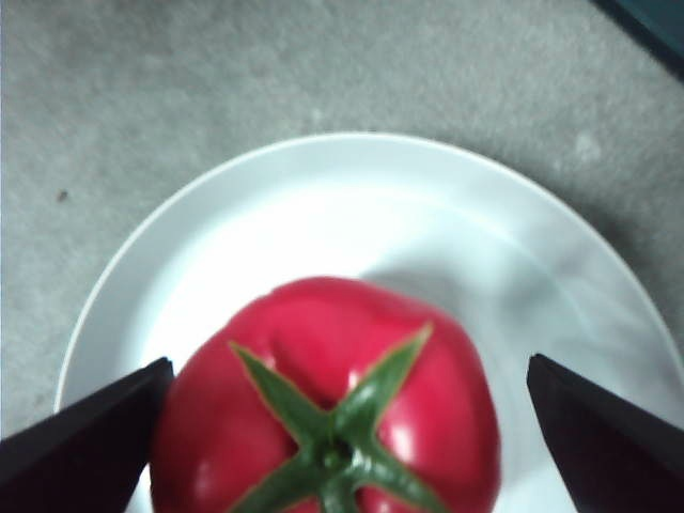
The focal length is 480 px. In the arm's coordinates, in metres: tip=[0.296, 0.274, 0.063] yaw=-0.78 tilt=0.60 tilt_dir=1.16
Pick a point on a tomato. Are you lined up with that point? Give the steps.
Tomato: pixel (338, 395)
Spot straight below the gripper: (354, 370)
Gap right in the picture ~ 0.004 m
Gap up in the picture ~ -0.003 m
Picture right, in the arm's axes = (cos(yaw), sin(yaw)) = (cos(-0.78), sin(-0.78)) = (0.711, -0.703)
Picture up, in the arm's axes = (-sin(yaw), cos(yaw)) = (0.703, 0.711)
Move = gap right * picture right + gap up * picture up = 0.004 * (0.711, -0.703) + (-0.003) * (0.703, 0.711) = (0.001, -0.005) m
New position = tip + move = (0.296, 0.274) + (0.001, -0.005) = (0.297, 0.269) m
Distance to move = sqrt(0.001**2 + (-0.005)**2) = 0.005 m
Lined up (within 0.02 m)? 0.005 < 0.02, so yes
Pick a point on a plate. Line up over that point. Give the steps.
Plate: pixel (429, 219)
Spot straight below the gripper: (354, 370)
Gap right in the picture ~ 0.018 m
Gap up in the picture ~ 0.046 m
Picture right, in the arm's axes = (cos(yaw), sin(yaw)) = (cos(-0.78), sin(-0.78)) = (0.711, -0.703)
Picture up, in the arm's axes = (-sin(yaw), cos(yaw)) = (0.703, 0.711)
Move = gap right * picture right + gap up * picture up = 0.018 * (0.711, -0.703) + 0.046 * (0.703, 0.711) = (0.045, 0.020) m
New position = tip + move = (0.296, 0.274) + (0.045, 0.020) = (0.341, 0.294) m
Distance to move = sqrt(0.045**2 + 0.020**2) = 0.049 m
Lined up already (within 0.02 m)? 0.049 >= 0.02, so no
